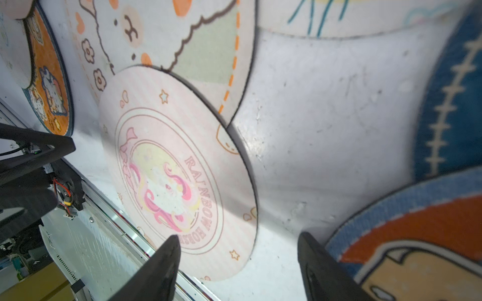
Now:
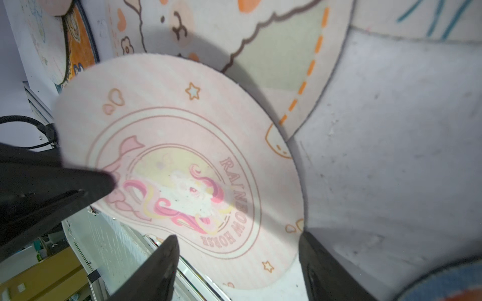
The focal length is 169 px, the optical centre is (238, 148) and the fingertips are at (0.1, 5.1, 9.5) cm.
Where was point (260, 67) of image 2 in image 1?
[198, 64]
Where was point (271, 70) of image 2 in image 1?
[206, 66]
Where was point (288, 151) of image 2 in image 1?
[234, 147]
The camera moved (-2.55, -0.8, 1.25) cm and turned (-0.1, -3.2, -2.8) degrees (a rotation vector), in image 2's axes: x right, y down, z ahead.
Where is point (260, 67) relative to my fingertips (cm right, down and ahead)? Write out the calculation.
Same point in image 1: (198, 64)
Lens distortion: small
Without the rotation = (198, 64) rotated by (0.1, 3.2, 2.8) degrees = (212, 63)
Parallax in x = 212 - 260 = -48 px
Pixels from centre = 212 - 238 = -26 px
Depth = (focal length × move right - pixels from centre × move ahead) / parallax = (169 × (-2.55) - (-26) × 1.25) / (-48) = (-430.95 - (-32.5)) / (-48) = -398.45 / (-48) = 8.3 cm
Right of the camera ≈ 1.1 cm
Down from the camera ≈ -3.7 cm
Offset = (right, down, depth) - fingertips = (1.1, -3.7, 8.3) - (0.1, 5.1, 9.5) = (1.0, -8.8, -1.2) cm
Between the fingers? no
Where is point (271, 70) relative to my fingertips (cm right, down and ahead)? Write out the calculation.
Same point in image 1: (206, 66)
Lens distortion: small
Without the rotation = (206, 66) rotated by (0.1, 3.2, 2.8) degrees = (220, 65)
Parallax in x = 220 - 271 = -51 px
Pixels from centre = 220 - 238 = -18 px
Depth = (focal length × move right - pixels from centre × move ahead) / parallax = (169 × (-2.55) - (-18) × 1.25) / (-51) = (-430.95 - (-22.5)) / (-51) = -408.45 / (-51) = 8.0 cm
Right of the camera ≈ 1.6 cm
Down from the camera ≈ -3.4 cm
Offset = (right, down, depth) - fingertips = (1.6, -3.4, 8.0) - (0.1, 5.1, 9.5) = (1.5, -8.5, -1.5) cm
Between the fingers? no
